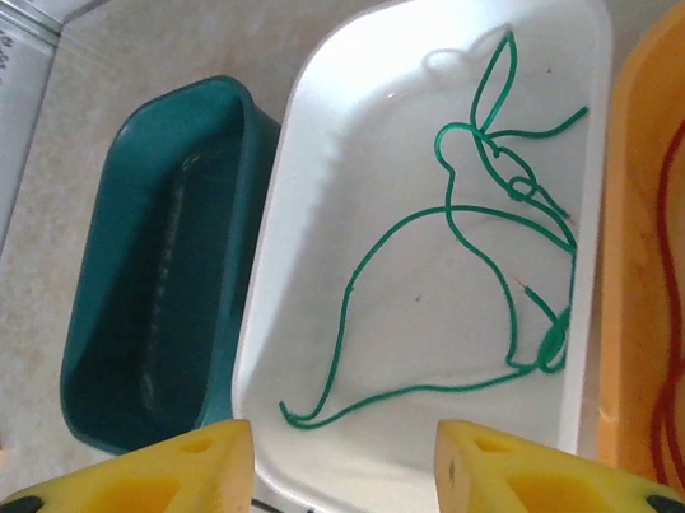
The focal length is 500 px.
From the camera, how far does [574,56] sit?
22.6cm

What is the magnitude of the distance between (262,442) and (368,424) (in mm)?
61

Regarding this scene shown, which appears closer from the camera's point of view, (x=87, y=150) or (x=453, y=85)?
(x=453, y=85)

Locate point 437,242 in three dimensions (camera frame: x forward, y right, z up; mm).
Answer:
(277, 52, 8)

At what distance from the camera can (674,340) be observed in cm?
20.3

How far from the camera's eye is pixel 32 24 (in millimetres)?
701

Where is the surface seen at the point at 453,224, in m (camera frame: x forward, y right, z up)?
(0.273, 0.061, 0.017)

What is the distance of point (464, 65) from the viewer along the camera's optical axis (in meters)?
0.279

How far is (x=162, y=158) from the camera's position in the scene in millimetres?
410

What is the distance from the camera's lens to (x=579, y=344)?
168 mm

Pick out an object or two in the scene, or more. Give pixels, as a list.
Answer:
- green cables [448, 206]

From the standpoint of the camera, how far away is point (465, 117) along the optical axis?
284 mm

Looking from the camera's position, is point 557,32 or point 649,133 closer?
point 649,133

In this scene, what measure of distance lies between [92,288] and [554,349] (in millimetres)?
318

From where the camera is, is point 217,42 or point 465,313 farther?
point 217,42

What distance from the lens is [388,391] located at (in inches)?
10.78

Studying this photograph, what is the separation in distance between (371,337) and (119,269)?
0.717 ft
